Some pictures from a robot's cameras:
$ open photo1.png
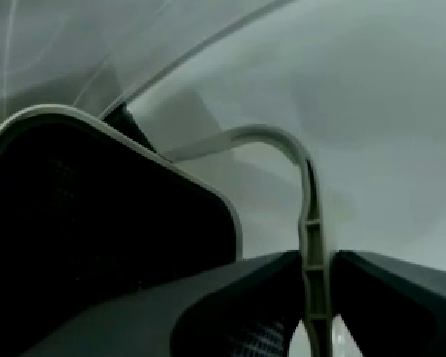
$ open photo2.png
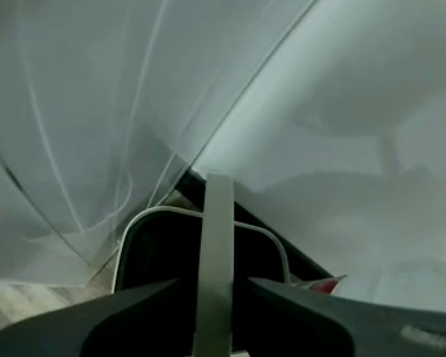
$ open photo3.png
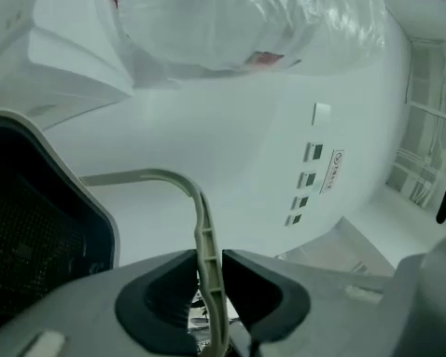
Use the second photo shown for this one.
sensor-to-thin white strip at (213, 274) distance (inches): 3.7
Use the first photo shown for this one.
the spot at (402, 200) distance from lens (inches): 9.4
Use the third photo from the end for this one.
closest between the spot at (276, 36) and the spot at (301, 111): spot at (276, 36)
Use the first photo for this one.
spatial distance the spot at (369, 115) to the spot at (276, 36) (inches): 5.3
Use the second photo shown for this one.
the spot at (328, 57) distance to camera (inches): 7.3
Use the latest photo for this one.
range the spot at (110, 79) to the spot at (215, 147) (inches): 11.7
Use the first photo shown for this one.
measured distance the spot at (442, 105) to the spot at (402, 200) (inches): 5.8
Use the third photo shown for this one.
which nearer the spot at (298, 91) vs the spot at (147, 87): spot at (147, 87)
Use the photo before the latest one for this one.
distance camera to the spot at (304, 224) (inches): 14.7
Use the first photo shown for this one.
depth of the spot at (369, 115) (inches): 7.7
